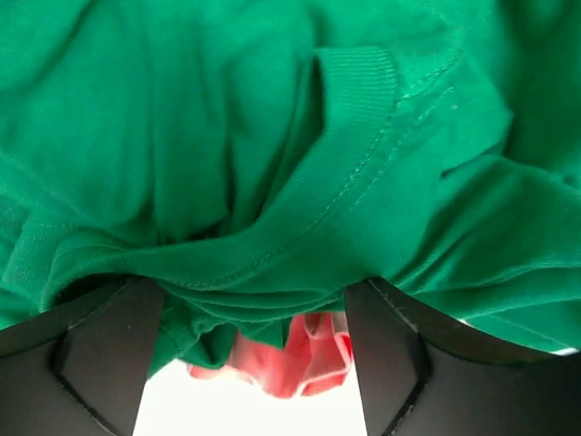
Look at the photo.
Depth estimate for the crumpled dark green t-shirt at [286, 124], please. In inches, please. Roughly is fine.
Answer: 5 inches or so.
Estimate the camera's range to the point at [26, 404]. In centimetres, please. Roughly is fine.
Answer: 6 centimetres from the camera.
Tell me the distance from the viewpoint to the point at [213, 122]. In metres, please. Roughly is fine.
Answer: Around 0.12 metres.
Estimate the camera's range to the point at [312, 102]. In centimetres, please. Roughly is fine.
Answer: The camera is 11 centimetres from the point at [312, 102].
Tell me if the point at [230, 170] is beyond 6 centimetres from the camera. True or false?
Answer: true
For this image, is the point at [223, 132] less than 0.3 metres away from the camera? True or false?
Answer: true
